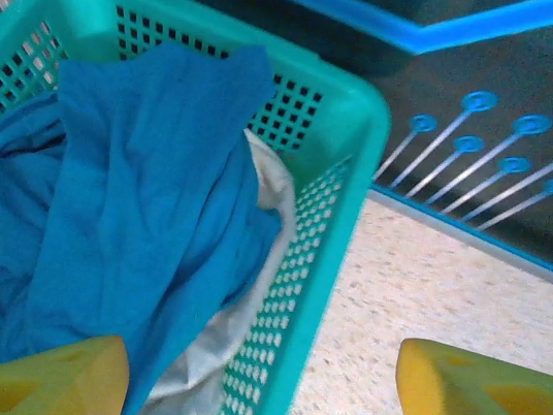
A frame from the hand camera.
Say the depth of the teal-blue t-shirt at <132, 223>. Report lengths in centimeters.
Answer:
23.1 cm
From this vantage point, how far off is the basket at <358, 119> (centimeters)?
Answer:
28.2 cm
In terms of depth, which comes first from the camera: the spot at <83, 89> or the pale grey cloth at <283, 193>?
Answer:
the spot at <83, 89>
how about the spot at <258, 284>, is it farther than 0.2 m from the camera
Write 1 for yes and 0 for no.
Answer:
1
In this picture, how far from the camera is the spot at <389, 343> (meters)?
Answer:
0.325 m
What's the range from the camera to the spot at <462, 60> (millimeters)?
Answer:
244 mm
